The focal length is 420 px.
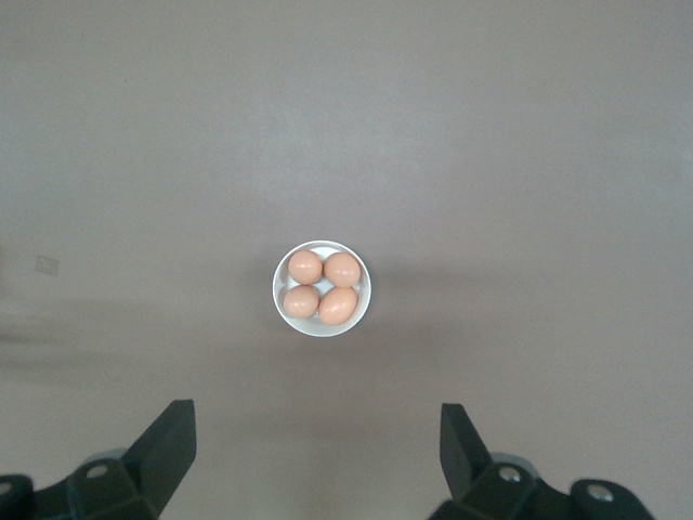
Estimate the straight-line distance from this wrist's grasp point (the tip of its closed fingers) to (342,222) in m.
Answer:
0.392

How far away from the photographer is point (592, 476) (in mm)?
590

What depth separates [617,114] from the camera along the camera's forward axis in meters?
0.518

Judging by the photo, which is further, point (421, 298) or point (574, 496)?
point (421, 298)

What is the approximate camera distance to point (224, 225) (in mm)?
541

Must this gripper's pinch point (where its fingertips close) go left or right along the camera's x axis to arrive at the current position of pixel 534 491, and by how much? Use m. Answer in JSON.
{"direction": "right", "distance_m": 0.055}

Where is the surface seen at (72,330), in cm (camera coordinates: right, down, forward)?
(-37.6, 9.4, 56.3)

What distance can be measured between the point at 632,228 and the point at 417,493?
0.467 meters

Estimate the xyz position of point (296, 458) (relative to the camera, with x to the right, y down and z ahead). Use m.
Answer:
(-0.075, 0.279, 0.590)

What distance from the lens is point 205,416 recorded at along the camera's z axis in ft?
1.904

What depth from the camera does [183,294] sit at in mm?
555

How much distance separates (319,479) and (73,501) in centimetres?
56.0

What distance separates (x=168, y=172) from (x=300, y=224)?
0.180 metres

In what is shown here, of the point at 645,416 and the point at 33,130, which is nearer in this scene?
the point at 33,130

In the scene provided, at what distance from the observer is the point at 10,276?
0.553 m

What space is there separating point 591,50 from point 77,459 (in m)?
0.875

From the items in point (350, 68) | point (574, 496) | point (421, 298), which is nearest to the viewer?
point (574, 496)

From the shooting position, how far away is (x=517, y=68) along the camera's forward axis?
0.511 metres

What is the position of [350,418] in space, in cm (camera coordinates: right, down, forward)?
(0.1, 21.8, 58.0)

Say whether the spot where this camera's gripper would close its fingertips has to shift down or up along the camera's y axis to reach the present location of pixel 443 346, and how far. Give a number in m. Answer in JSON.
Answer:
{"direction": "down", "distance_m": 0.054}

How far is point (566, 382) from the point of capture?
571 mm

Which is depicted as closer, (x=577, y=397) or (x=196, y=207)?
(x=196, y=207)

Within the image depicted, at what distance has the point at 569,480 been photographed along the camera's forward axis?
59.2 centimetres

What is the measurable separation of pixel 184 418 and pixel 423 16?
20.62 inches

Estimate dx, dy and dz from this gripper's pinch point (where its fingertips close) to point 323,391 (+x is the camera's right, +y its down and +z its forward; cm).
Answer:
(-2.5, 11.8, 41.1)

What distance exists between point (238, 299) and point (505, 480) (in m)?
0.490

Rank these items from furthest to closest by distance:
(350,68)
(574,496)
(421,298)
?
(421,298)
(350,68)
(574,496)
